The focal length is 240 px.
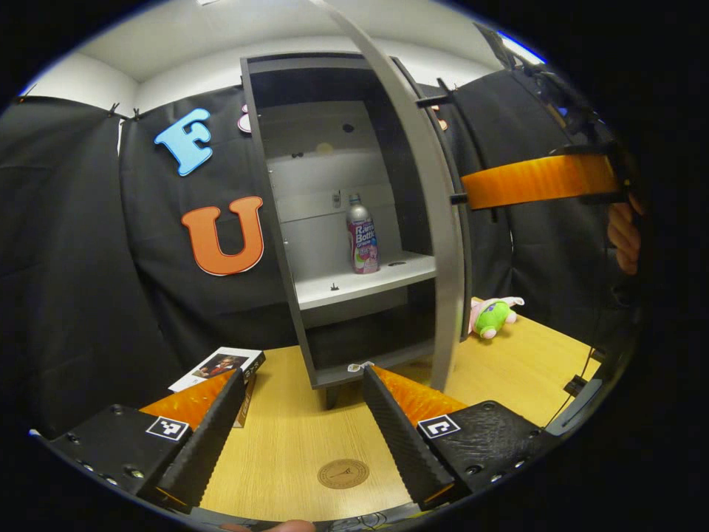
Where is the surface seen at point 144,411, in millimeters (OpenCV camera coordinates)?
(-90, 78, 54)

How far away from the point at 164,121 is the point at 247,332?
1.119m

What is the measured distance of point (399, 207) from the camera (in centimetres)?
68.0

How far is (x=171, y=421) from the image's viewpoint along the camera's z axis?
55 mm

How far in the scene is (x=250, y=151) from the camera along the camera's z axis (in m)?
0.738

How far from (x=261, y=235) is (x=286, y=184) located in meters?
0.265

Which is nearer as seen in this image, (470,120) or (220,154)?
(220,154)

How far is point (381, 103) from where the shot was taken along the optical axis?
54.0 centimetres

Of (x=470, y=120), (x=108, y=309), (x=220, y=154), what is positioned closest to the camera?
(x=108, y=309)

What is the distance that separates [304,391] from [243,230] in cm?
63.6

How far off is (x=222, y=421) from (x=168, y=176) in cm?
97.7

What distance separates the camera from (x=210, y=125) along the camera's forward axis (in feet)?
2.186

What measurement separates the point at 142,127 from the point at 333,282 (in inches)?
44.87

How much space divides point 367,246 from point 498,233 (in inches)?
32.99

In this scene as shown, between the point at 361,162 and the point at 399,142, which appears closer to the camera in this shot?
the point at 399,142

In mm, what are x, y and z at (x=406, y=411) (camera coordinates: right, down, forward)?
(30, 79, 94)

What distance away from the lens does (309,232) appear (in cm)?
63.4

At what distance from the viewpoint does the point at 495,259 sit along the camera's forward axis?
1014 millimetres

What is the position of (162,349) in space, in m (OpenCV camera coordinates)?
(-0.728, 0.383, 0.638)

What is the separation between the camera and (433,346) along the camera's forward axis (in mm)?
503

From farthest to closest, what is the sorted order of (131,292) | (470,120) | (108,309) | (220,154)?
(470,120) → (220,154) → (131,292) → (108,309)

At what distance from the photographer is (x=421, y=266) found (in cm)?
51.9
